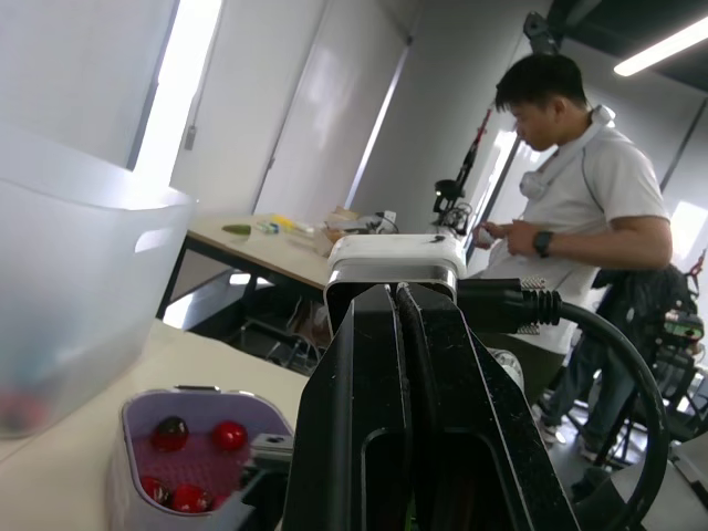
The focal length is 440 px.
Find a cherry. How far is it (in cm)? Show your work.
Location: (170, 436)
Endpoints: (156, 428), (185, 442)
Size in pixels = √((185 - 156)² + (442 - 428)²) = 32 px
Real size ≈ 2.8 cm
Depth = focal length × real size / size in pixels = 440 × 2.8 / 32 = 38.5 cm
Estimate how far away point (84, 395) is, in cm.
43.7
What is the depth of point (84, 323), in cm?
38.6
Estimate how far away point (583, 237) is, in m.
0.930
